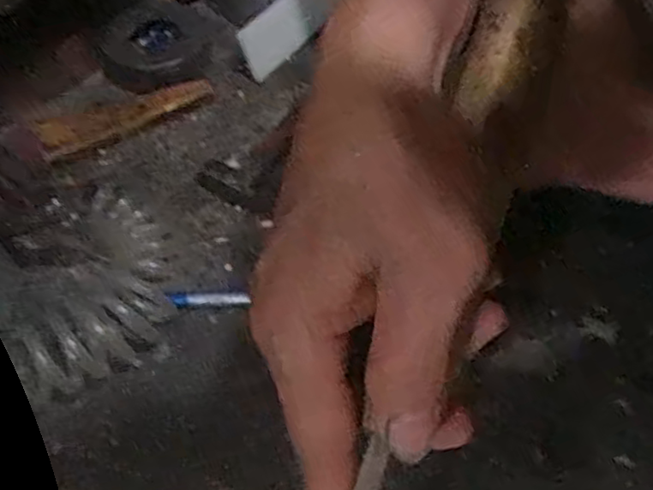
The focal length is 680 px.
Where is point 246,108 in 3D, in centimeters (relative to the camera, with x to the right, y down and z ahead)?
(-7.8, -13.4, 66.0)

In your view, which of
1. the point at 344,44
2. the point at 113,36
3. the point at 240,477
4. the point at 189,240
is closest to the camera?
the point at 344,44

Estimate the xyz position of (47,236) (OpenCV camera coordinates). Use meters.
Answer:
(-0.235, -0.007, 0.569)

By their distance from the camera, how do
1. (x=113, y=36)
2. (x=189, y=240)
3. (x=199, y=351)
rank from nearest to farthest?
(x=199, y=351), (x=189, y=240), (x=113, y=36)

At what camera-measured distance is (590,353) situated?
0.49 meters

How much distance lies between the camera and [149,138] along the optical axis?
24.91 inches

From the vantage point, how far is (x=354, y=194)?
18.8cm

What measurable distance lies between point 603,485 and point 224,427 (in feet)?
0.83

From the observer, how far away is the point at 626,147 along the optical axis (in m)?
0.47

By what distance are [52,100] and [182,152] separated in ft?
0.55

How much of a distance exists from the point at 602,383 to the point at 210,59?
0.48 meters

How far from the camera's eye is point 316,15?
0.69 m

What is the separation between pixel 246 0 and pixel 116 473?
50.7 centimetres

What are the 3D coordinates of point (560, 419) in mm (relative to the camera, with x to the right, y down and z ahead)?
(162, 121, 467)

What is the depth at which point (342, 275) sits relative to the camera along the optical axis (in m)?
0.19

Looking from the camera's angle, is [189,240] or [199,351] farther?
[189,240]

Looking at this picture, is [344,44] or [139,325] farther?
[139,325]

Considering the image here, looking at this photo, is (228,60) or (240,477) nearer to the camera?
(240,477)

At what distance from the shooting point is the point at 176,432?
0.47m

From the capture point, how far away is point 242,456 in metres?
0.46

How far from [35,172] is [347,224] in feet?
1.55

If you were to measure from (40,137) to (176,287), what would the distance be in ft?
0.71

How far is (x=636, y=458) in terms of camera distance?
17.37 inches
